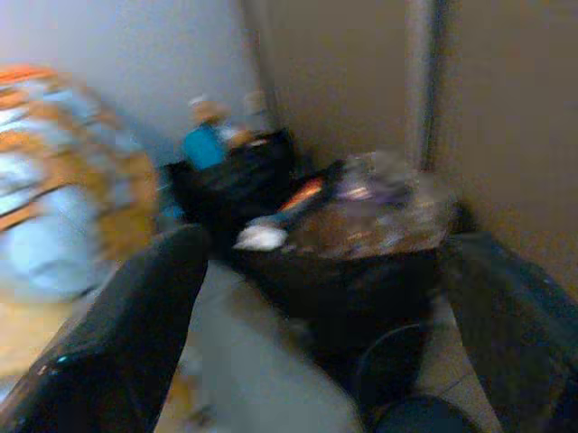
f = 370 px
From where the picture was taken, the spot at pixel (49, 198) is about 44.1 centimeters away.
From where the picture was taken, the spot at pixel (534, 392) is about 6.4 centimeters away.
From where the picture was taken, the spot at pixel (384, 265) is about 62.2 centimeters away.
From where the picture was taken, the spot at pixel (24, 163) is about 49.3 centimeters away.
